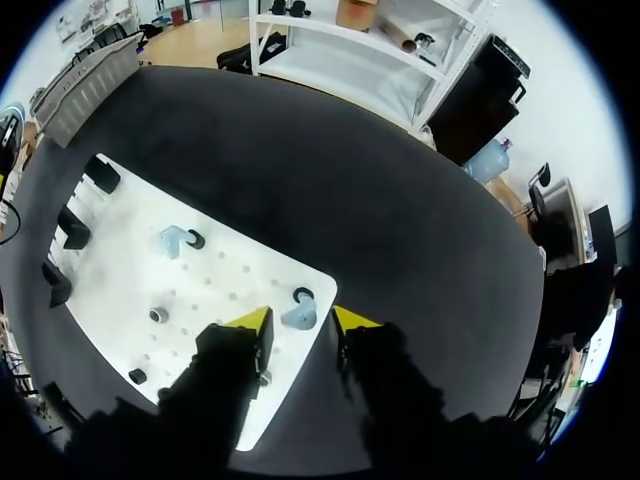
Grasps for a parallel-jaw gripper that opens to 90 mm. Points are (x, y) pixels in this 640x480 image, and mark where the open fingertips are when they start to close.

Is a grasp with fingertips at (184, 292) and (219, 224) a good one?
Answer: No

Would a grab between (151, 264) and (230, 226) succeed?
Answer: Yes

